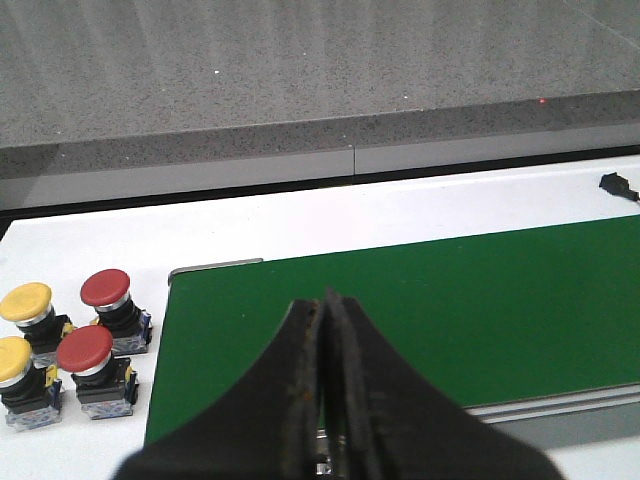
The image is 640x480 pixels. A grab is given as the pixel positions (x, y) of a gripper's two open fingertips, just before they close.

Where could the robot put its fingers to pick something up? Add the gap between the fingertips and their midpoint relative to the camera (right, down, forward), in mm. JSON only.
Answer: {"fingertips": [[59, 372], [137, 367]], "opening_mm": 58, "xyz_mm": [-165, 113, 368]}

